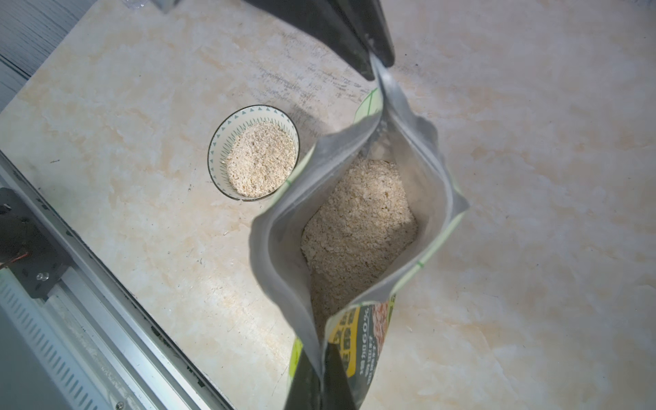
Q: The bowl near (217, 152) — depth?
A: 28.4 centimetres
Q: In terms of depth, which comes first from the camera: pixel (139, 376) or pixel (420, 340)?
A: pixel (420, 340)
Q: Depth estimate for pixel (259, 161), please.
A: 27.9 centimetres
